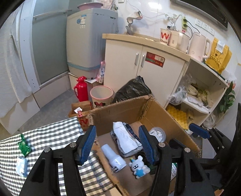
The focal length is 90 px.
Distance (the bench at [50, 135], the spot at [72, 122]): 10.4 cm
depth at the bench at [50, 135]: 24.9 cm
the spot at [181, 99] range from camera: 55.8 cm
3D dist the spot at [58, 61] to the spot at [152, 138]: 127.9 cm
